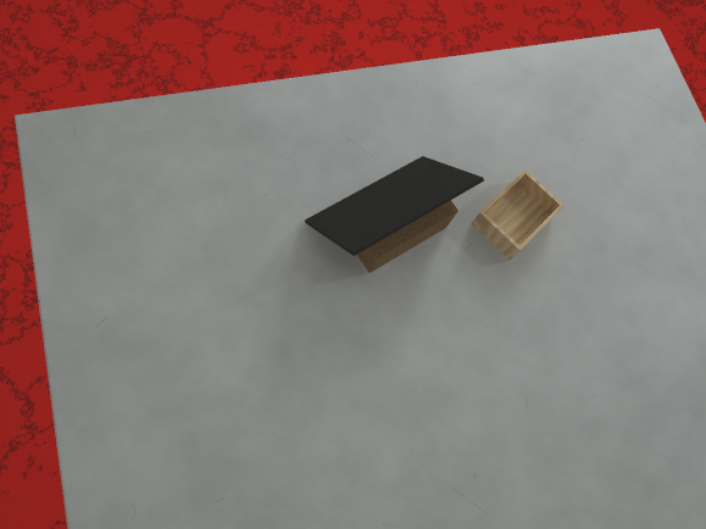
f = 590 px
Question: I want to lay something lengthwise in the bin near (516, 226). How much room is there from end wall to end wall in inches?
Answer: 2.5 inches

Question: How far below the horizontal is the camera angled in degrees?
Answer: 68 degrees

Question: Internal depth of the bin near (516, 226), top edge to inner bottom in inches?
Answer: 0.8 inches

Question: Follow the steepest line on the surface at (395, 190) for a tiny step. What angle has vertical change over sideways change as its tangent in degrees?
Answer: 43 degrees

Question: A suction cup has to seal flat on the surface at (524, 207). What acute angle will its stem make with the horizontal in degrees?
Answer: 90 degrees

